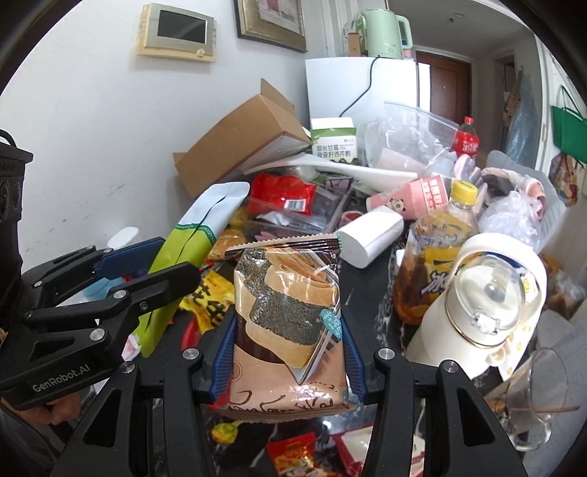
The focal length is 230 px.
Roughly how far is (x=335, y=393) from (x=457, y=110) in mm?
3894

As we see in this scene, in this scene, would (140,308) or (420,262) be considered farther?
(420,262)

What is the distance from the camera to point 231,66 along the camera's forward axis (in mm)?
490

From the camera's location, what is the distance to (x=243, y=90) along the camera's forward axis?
1.863ft

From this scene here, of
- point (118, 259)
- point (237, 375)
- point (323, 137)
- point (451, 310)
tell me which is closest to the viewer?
point (237, 375)

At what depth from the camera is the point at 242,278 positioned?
0.11 m

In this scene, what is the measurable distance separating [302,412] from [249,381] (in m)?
0.03

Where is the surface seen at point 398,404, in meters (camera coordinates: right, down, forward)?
(0.033, 0.046, 0.050)

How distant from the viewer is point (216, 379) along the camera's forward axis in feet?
0.23

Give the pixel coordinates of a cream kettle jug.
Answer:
[488, 304]

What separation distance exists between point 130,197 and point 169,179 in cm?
11.0

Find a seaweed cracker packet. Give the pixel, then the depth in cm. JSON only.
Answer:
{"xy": [288, 319], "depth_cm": 10.3}

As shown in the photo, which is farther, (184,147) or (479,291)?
(184,147)

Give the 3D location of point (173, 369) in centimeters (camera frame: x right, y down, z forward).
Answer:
(-4.1, 4.2, 6.5)

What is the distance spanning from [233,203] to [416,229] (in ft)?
0.67

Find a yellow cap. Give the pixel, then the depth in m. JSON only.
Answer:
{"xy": [464, 192], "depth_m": 0.172}

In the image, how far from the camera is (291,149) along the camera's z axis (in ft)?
1.56

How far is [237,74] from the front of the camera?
0.52m

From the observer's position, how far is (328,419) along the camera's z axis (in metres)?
0.20

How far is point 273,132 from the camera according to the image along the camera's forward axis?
1.092ft
